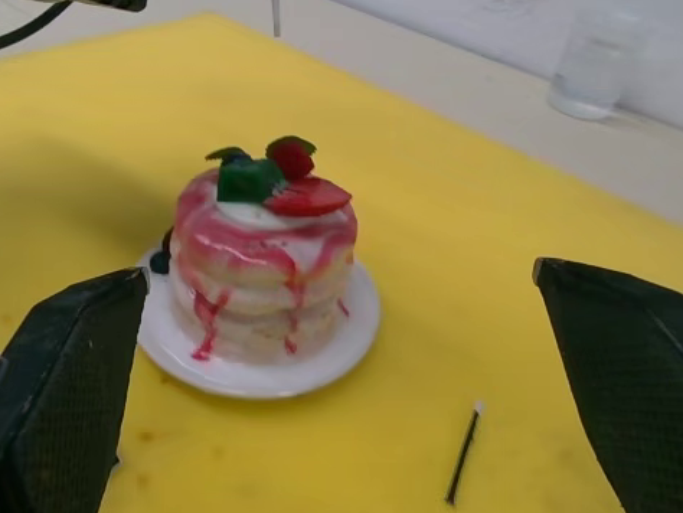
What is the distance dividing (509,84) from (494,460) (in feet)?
1.578

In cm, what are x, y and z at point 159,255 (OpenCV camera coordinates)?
(-9.1, 0.0, 27.5)

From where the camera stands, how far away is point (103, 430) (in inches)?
3.08

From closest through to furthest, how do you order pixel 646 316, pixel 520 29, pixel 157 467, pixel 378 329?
pixel 646 316 < pixel 157 467 < pixel 378 329 < pixel 520 29

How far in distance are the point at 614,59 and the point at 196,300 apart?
0.511m

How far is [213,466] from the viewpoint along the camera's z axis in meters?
0.216

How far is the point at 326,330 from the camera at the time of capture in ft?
0.831

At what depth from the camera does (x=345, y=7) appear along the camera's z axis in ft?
2.455

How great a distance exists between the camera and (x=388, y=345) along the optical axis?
279 millimetres

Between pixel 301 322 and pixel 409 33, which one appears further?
pixel 409 33

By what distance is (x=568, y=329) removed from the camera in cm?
9.6

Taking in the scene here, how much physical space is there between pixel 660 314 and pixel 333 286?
16.6 centimetres

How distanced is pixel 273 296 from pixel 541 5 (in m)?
0.583

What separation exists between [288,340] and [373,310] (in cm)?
5.7

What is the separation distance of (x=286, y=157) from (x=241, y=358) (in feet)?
0.281

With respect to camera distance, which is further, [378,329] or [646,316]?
[378,329]

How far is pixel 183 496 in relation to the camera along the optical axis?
0.204 m

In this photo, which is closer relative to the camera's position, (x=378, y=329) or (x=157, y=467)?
(x=157, y=467)

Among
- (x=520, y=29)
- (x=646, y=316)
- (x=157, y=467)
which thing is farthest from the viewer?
(x=520, y=29)

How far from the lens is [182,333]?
244mm

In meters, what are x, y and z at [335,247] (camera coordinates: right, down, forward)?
(-0.003, -0.004, 0.228)

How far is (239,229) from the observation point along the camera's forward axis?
21.5 centimetres

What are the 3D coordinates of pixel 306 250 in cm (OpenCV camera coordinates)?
(-1.4, -0.3, 22.0)
